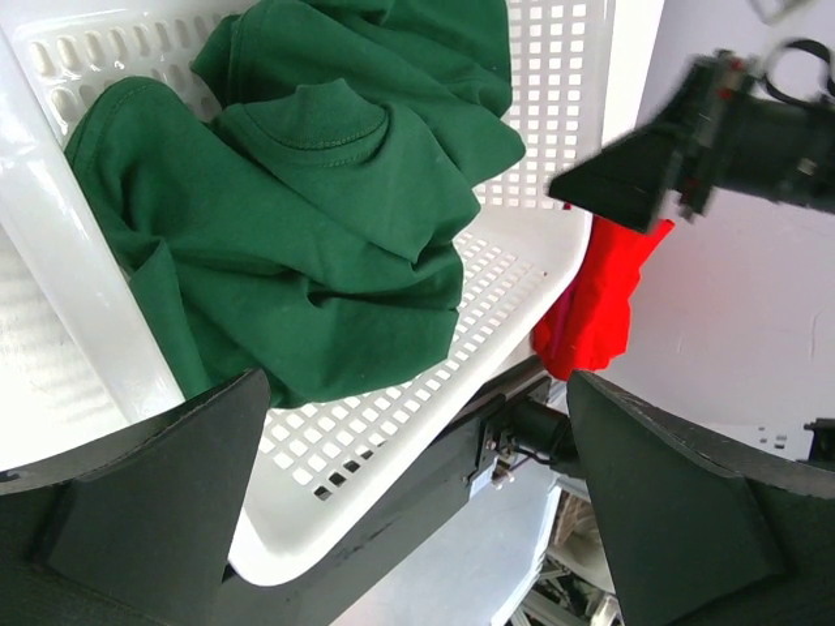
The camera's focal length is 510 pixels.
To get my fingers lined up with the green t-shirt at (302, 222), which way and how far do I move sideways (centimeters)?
left by 5.3 cm
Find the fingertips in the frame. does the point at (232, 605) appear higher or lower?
lower
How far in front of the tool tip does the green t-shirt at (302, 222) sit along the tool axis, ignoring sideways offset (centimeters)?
10.1 cm
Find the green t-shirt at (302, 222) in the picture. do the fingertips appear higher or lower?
lower
